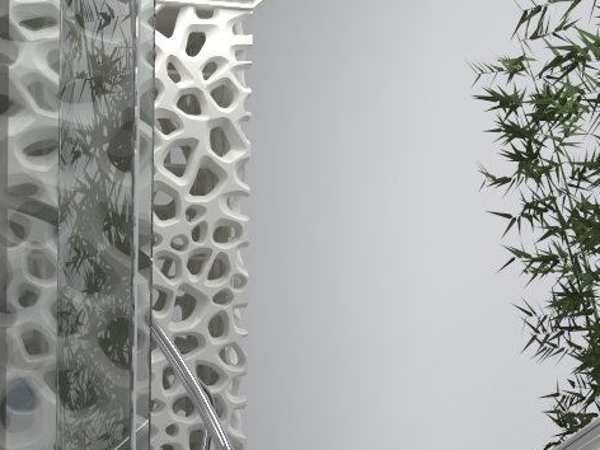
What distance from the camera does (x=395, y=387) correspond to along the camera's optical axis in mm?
8443

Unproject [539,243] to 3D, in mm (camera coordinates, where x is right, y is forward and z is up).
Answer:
(1876, 8817, -146)

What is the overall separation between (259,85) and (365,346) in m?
2.07

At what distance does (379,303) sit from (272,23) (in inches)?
86.2

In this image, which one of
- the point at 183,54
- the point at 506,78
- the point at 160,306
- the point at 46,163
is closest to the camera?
the point at 46,163

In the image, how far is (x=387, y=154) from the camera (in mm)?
8467

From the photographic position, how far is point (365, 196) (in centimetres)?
841

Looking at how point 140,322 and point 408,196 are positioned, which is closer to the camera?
point 140,322

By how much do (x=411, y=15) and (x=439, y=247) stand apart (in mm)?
1746

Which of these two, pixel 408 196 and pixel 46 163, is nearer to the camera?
pixel 46 163

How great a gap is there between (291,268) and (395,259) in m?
0.82

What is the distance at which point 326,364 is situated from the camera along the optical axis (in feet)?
27.2

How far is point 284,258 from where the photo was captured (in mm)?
8214

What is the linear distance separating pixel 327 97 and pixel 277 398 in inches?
88.0

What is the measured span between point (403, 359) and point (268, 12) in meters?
2.74

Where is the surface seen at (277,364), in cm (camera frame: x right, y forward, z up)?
(-16, 818, -102)

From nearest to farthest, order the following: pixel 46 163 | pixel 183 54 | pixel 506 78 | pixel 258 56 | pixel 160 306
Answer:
pixel 46 163 < pixel 183 54 < pixel 160 306 < pixel 258 56 < pixel 506 78

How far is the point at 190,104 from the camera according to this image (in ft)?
22.3

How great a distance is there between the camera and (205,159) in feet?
18.9

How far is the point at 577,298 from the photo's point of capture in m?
4.22

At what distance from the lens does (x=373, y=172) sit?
8.43 m

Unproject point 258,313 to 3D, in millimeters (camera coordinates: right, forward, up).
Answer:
(-299, 8149, -642)

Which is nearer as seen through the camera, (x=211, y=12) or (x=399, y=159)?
(x=211, y=12)
